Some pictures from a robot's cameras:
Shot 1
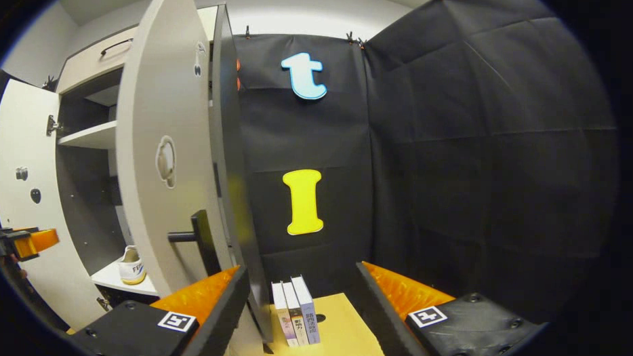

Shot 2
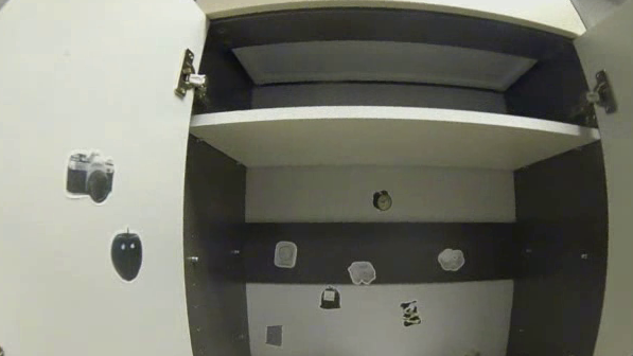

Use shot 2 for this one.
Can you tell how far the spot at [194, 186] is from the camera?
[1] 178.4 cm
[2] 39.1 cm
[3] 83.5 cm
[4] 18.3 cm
2
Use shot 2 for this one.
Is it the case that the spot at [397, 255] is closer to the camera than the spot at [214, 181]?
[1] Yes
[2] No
2
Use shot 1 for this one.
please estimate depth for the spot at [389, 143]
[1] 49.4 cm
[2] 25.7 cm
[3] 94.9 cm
3
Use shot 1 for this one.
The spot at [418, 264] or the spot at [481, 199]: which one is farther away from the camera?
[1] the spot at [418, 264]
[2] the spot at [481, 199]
1
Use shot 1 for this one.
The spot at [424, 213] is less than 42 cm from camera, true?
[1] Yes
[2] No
2
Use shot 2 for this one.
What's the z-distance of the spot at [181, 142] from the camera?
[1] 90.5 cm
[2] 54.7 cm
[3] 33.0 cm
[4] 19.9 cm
3
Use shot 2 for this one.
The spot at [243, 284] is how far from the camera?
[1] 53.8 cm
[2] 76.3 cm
1
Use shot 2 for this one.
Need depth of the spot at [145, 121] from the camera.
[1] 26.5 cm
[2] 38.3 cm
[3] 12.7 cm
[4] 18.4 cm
1
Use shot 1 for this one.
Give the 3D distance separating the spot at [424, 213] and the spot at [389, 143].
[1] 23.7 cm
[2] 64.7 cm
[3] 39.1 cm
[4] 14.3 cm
3
